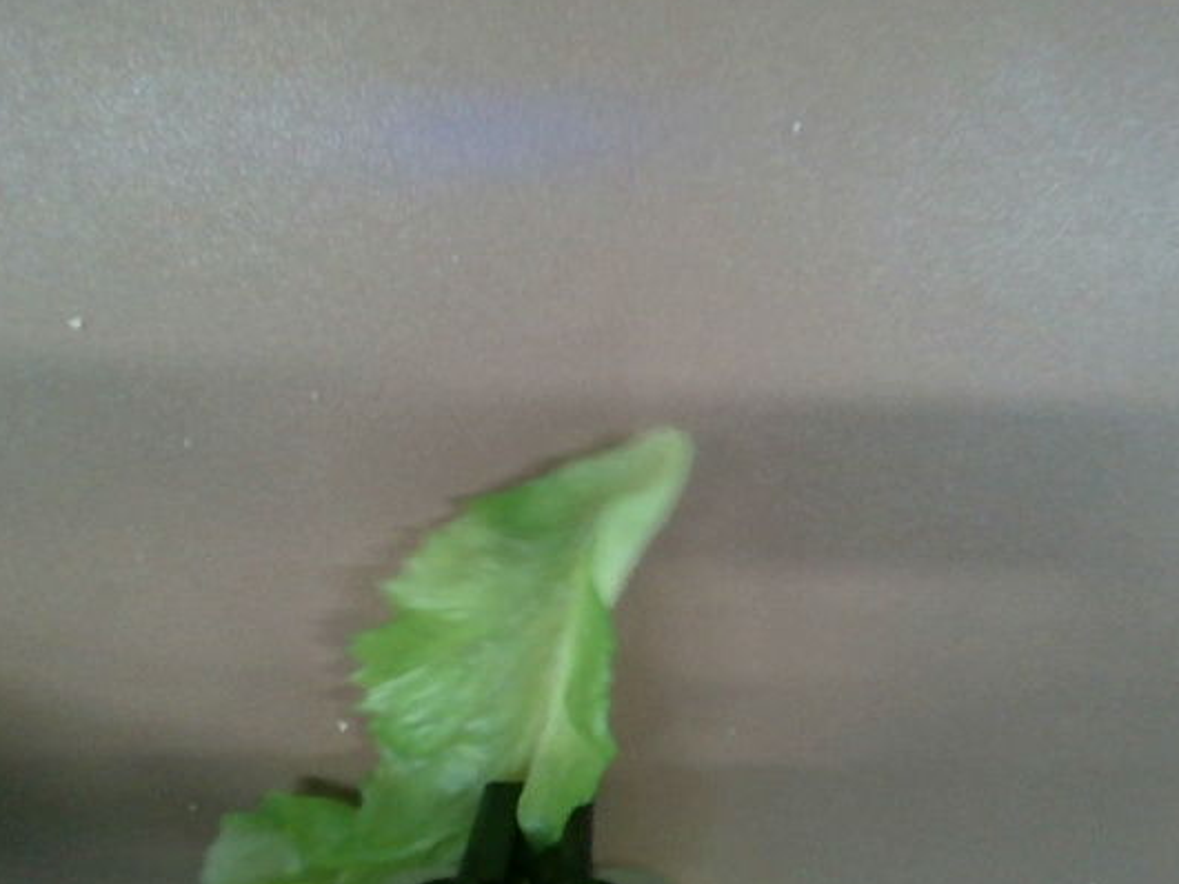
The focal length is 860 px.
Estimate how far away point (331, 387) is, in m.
0.146
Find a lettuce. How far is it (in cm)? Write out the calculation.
Position in the image: (487, 676)
Edges: (378, 627), (597, 779)
Size in the image = √((597 - 378)² + (779 - 627)²) = 267 px
True size ≈ 4.7 cm
Depth = focal length · true size / size in the image = 860 · 4.7 / 267 = 15.1 cm
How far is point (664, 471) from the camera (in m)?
0.150
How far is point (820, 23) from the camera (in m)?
0.135
